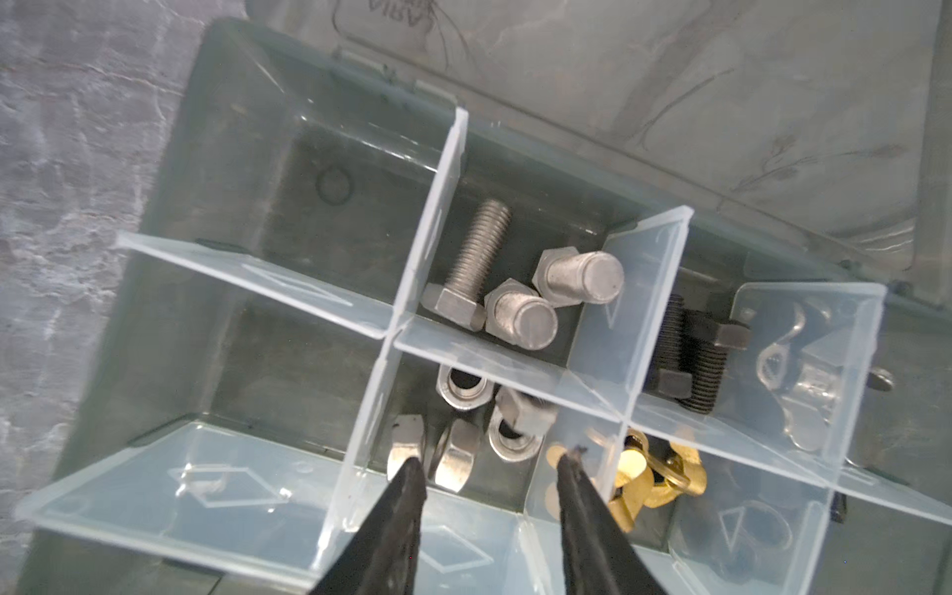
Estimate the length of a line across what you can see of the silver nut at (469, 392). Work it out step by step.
True span ~ 2.3 cm
Edges: (436, 382), (491, 399)
Span in pixels = sqrt((491 - 436)**2 + (399 - 382)**2) = 58 px
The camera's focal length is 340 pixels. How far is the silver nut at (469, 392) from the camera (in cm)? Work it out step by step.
Depth = focal length * true span / span in pixels = 340 * 2.3 / 58 = 13.5 cm
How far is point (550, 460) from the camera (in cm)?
14.0
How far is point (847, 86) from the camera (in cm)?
17.2
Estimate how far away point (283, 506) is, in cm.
10.7
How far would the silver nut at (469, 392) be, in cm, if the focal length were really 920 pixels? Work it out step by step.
Depth = focal length * true span / span in pixels = 920 * 2.3 / 58 = 36.5 cm
